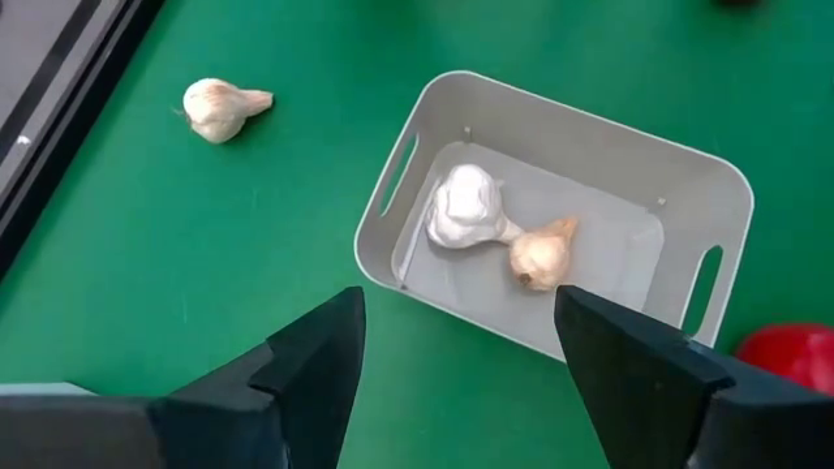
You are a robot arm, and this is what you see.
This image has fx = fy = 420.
What distance is the basket located at [658, 197] from the camera at? I need it in centimeters. Digits only.
Answer:
28.8
In the image seen by the wrist camera, must the arm shift upward or downward to aim at the off-white garlic-like bulb located at [218, 104]?
Answer:
up
Robot self-check: advance 7.6 centimeters in gripper direction; still short of the off-white garlic bulb located at [540, 248]? True or false?
Answer:
true
Project the fingertip-to-off-white garlic-like bulb located at [218, 104] vector onto the approach axis: how long is it? I need it in centimeters. Digits only.
Answer:
22.5
